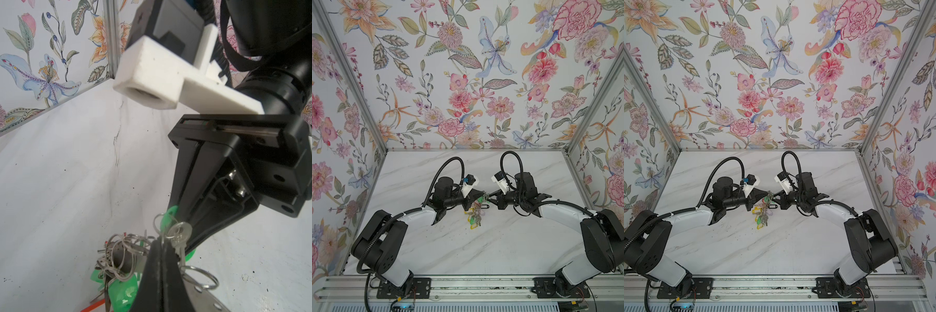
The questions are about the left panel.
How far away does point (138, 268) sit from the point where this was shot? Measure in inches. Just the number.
4.6

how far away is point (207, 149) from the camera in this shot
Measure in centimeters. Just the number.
11.7

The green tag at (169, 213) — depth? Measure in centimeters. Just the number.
12.4

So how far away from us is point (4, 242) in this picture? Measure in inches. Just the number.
9.8

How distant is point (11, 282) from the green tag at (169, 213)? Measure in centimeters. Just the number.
23.0

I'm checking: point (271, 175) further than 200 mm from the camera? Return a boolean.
false

